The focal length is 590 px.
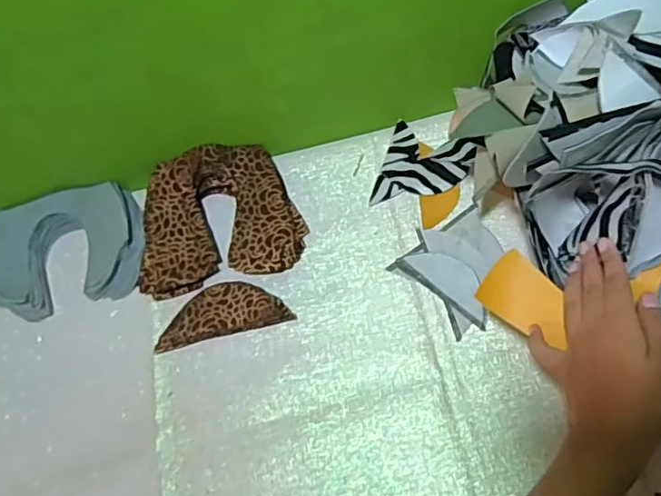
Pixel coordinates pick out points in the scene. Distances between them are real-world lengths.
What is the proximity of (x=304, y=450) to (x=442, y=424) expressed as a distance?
124 mm

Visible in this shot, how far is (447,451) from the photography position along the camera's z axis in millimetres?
530

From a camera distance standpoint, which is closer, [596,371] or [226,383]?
[596,371]

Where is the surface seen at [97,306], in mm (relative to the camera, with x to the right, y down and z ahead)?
(-223, 54, 645)

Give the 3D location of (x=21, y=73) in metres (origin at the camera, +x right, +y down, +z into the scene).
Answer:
(-0.241, -0.142, 0.509)

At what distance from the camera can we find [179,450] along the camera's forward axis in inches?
22.79

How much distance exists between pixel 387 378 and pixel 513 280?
6.79 inches

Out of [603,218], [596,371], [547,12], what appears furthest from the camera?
[547,12]

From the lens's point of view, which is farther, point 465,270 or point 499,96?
point 465,270

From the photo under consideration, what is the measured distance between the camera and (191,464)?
572 millimetres

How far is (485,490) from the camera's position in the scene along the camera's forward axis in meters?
0.513

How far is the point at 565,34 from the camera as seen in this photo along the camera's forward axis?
19.30 inches

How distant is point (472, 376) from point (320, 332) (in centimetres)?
15.1

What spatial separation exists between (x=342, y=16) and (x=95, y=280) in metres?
0.366

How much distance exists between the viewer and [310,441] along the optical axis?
559 millimetres

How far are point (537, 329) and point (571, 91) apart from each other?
20.3 centimetres

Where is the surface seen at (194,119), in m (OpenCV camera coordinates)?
(-0.131, -0.131, 0.613)

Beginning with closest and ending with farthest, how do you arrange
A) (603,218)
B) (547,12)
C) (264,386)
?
1. (603,218)
2. (547,12)
3. (264,386)

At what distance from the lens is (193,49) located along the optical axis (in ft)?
1.688

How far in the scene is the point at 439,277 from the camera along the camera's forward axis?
0.581 meters

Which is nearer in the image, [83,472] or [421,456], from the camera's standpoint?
[421,456]

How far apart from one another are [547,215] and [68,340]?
0.476 meters

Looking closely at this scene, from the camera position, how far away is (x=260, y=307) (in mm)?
599
